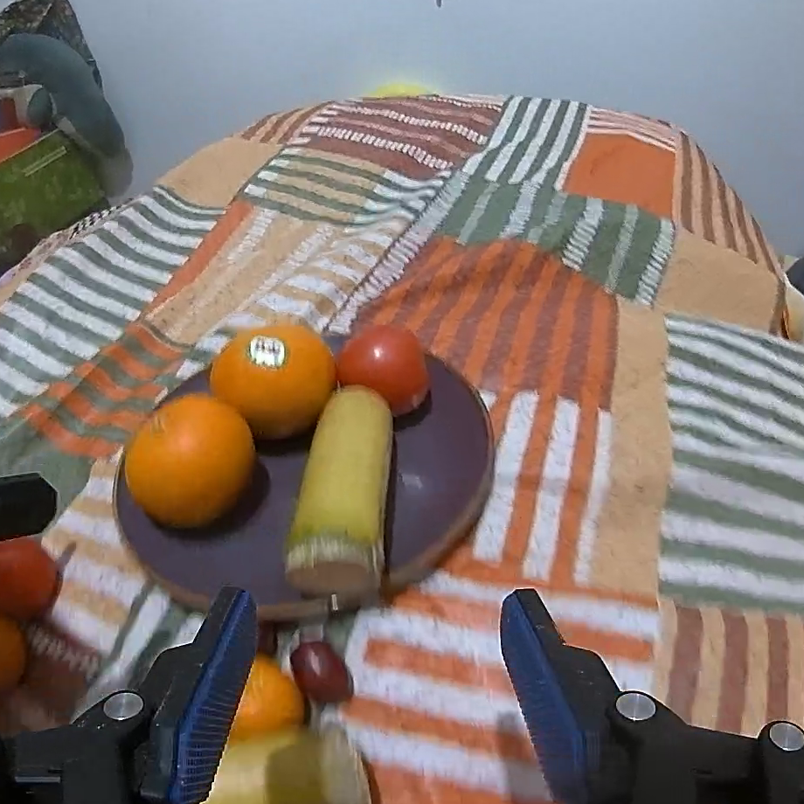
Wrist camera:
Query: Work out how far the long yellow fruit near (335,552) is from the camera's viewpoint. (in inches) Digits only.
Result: 7.2
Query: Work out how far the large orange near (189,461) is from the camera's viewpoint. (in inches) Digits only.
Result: 8.8
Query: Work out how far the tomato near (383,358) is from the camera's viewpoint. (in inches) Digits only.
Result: 10.4
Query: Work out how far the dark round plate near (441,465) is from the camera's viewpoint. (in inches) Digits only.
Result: 10.0
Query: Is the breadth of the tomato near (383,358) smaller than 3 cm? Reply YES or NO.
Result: NO.
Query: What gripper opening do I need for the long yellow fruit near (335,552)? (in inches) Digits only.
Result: 1.3
